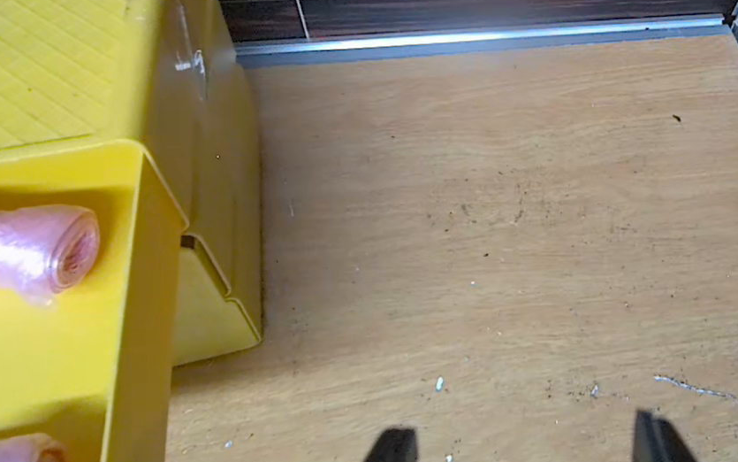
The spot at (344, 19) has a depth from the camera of 623 millimeters.
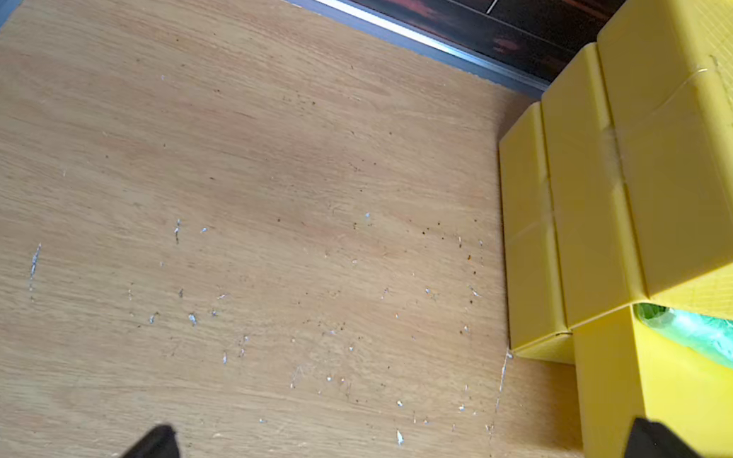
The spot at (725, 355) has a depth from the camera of 332 millimeters.
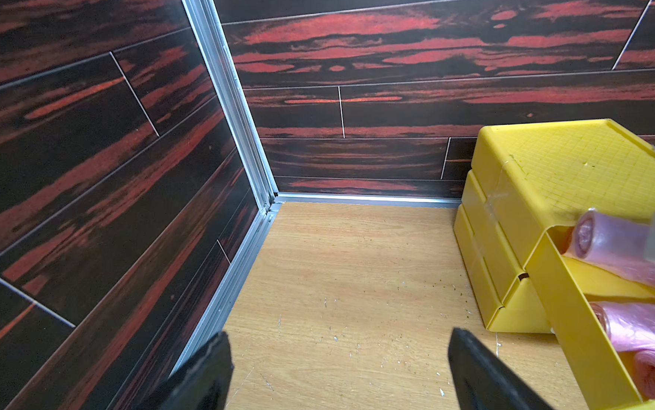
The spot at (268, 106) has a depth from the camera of 534 millimeters.
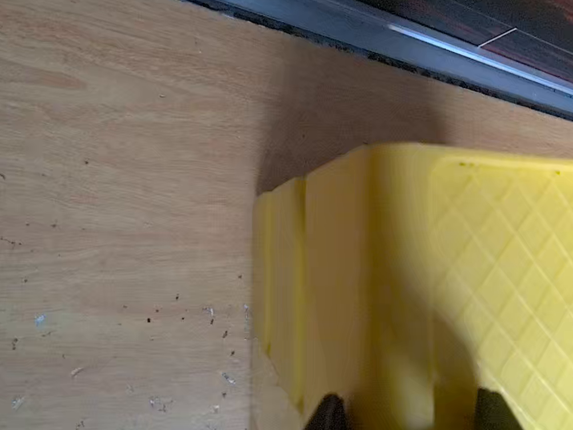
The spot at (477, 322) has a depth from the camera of 81 millimeters.
